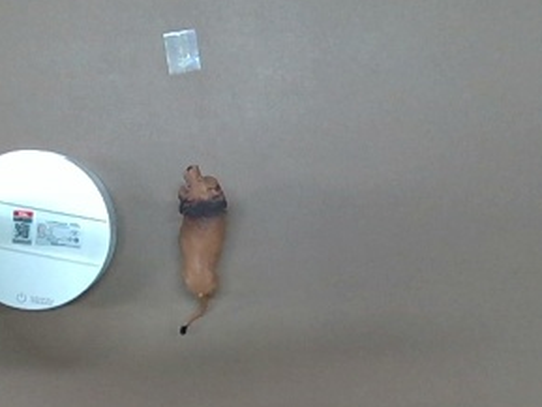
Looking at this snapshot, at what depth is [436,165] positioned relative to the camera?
1.875 feet

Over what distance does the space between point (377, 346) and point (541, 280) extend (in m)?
0.133

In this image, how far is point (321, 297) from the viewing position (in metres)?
0.567

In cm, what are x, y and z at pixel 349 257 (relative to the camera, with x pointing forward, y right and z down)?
(56.9, 5.9, 4.3)

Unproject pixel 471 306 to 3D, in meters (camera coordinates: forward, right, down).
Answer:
(0.576, 0.154, 0.081)

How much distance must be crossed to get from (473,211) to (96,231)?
0.284 metres

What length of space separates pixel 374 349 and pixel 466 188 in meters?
0.140

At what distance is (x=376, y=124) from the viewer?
0.567 m

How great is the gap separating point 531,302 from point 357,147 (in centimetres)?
18.1

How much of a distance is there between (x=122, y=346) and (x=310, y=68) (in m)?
0.255

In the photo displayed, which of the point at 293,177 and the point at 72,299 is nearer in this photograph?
the point at 72,299

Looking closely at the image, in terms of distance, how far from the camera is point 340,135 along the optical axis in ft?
1.857

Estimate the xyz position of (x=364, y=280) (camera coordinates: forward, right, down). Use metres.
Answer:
(0.570, 0.071, 0.060)

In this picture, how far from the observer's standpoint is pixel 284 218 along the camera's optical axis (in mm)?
564

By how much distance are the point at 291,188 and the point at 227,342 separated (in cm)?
12.8

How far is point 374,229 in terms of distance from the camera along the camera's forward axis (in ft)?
1.868

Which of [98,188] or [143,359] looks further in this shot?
[143,359]

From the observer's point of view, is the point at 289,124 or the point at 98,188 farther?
the point at 289,124

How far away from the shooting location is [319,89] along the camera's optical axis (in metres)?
0.564

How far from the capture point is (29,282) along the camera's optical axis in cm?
51.9

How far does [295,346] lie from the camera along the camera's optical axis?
0.566 meters
